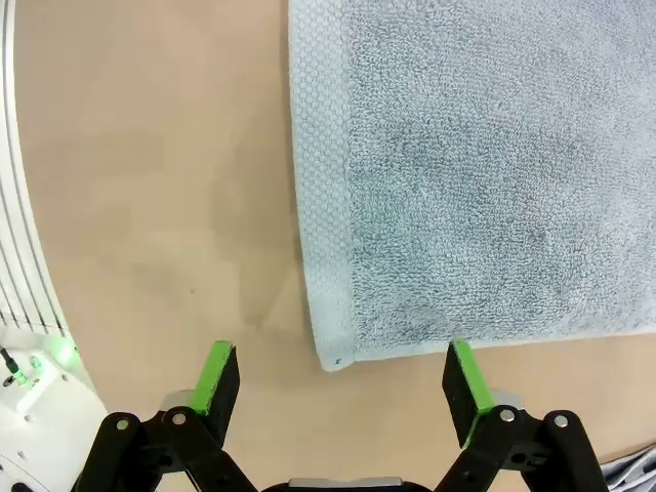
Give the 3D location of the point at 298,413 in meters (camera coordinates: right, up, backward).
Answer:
(-0.017, -0.084, -0.183)

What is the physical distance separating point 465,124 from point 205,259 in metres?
0.113

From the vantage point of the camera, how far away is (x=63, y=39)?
104 mm

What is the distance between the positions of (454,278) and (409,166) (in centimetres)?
5.0

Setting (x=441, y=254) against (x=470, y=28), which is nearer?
(x=470, y=28)

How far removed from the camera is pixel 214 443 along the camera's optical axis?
8.2cm

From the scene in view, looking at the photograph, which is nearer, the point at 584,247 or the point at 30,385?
the point at 584,247

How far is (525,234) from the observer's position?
13.7 centimetres

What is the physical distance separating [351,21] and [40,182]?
14.8 centimetres

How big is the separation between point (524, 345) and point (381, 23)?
0.156m

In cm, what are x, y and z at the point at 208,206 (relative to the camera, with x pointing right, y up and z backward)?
(-4.6, 1.8, -13.5)

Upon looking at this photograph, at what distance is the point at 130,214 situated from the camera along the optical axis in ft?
0.450

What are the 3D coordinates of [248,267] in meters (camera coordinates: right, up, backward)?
(-0.033, -0.005, -0.146)

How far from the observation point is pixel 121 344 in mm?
168

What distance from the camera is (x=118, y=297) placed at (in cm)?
15.5

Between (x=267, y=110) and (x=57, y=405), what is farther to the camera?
(x=57, y=405)

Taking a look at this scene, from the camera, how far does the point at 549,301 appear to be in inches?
5.94

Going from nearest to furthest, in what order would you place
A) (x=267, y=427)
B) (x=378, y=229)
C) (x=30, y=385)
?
1. (x=378, y=229)
2. (x=267, y=427)
3. (x=30, y=385)

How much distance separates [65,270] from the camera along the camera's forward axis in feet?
0.491

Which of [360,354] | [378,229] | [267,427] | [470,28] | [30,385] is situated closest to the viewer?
[470,28]

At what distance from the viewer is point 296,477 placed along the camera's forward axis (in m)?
0.213

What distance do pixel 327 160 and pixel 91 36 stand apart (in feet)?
0.353

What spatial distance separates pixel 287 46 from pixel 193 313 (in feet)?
0.381
